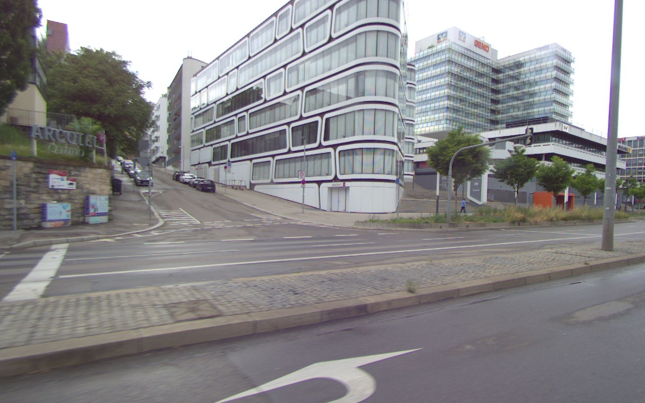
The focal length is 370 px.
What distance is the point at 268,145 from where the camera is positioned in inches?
1960

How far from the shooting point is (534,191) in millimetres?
74834

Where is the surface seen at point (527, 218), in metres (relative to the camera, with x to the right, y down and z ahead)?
(17.05, 1.33, 31.02)

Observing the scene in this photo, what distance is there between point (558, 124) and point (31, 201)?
8712 centimetres

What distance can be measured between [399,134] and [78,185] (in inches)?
1261

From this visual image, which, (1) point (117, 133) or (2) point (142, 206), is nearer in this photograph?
(2) point (142, 206)

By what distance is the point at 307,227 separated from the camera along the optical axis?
20.4m

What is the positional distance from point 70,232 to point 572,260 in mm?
16698

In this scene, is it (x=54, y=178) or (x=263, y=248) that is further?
(x=54, y=178)

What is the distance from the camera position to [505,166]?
3233 centimetres

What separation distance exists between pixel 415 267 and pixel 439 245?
655 cm

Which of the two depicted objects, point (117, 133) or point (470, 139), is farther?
point (117, 133)

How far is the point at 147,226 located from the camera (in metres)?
18.4

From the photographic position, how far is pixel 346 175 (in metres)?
37.0

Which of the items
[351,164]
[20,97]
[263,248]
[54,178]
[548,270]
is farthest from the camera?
[351,164]

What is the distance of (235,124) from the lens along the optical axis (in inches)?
2263

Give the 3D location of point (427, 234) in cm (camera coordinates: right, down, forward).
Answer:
(510, 154, 1809)

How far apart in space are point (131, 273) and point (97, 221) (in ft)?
41.7

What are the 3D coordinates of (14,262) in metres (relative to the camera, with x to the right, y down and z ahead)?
(-7.57, 1.44, 9.08)

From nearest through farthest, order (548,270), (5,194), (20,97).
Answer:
(548,270)
(5,194)
(20,97)

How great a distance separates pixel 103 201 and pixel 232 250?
12.0 metres

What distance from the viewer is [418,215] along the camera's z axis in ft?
85.5

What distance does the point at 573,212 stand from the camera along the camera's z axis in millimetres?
36230
